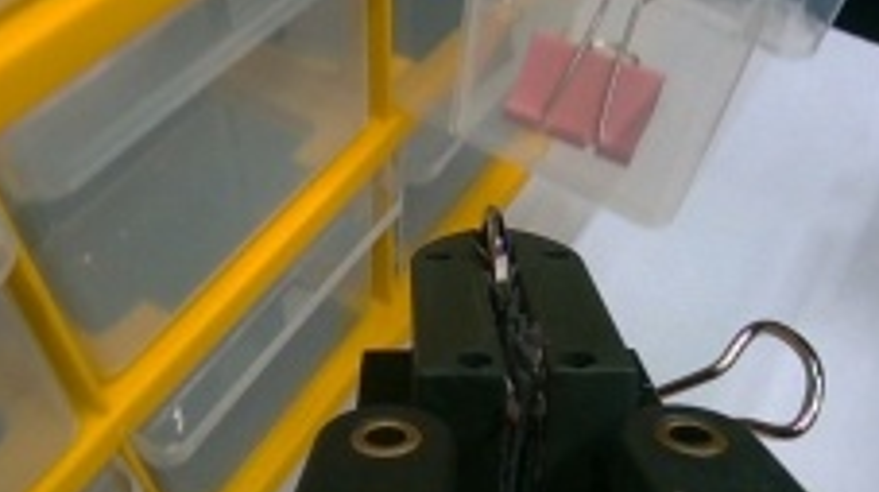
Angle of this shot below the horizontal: 50 degrees
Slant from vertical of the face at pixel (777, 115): 90 degrees
